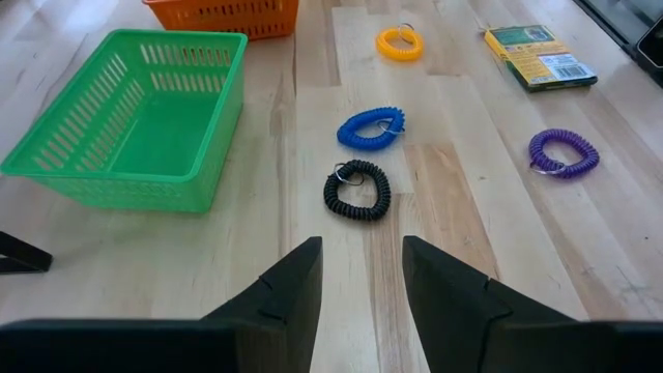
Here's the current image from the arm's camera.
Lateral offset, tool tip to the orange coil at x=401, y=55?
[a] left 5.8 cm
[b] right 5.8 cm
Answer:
[b] right 5.8 cm
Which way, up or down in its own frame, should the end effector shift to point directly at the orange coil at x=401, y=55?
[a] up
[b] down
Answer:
[a] up
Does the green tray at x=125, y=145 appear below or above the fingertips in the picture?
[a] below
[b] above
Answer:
[b] above
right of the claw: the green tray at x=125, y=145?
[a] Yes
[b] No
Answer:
[b] No
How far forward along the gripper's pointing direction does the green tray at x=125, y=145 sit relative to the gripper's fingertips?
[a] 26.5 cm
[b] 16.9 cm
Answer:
[b] 16.9 cm
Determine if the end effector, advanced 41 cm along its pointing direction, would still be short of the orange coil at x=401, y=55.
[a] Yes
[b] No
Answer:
[b] No
